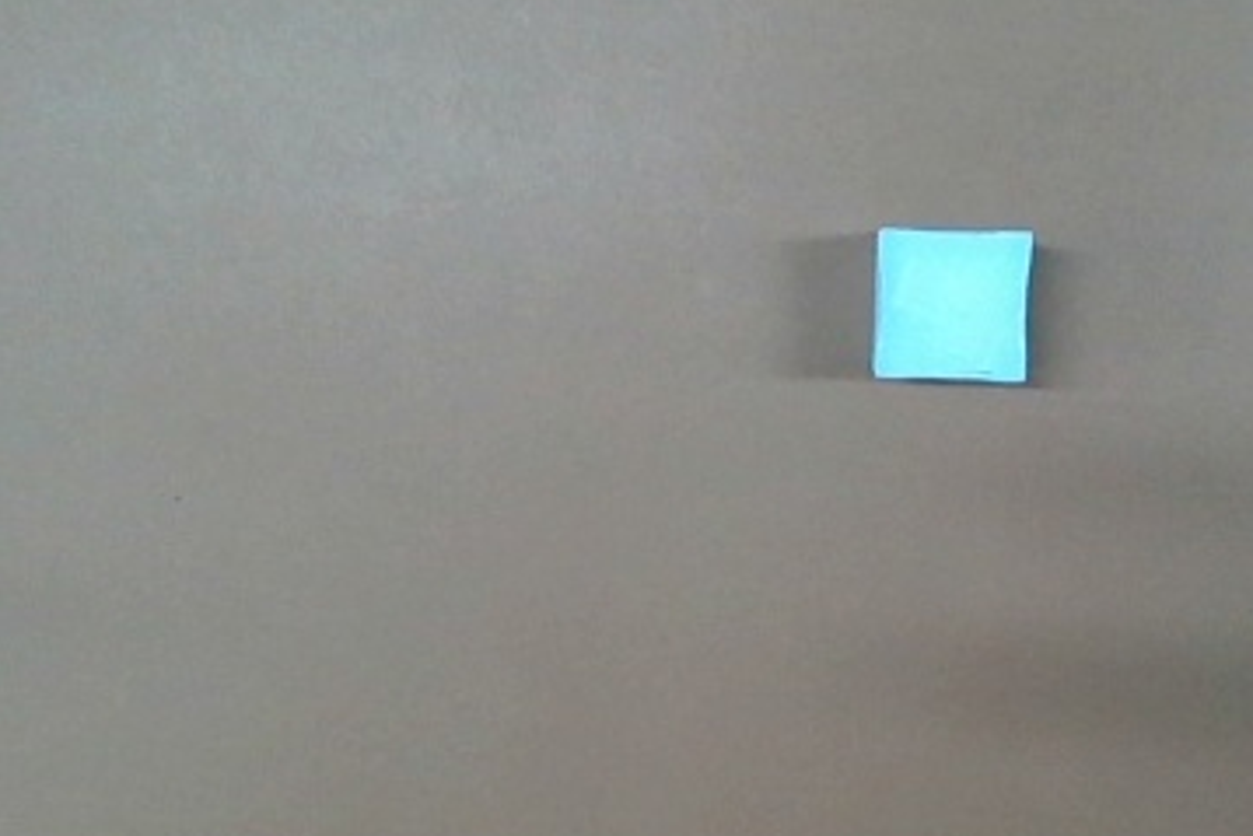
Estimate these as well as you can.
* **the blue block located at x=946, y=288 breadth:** 0.06 m
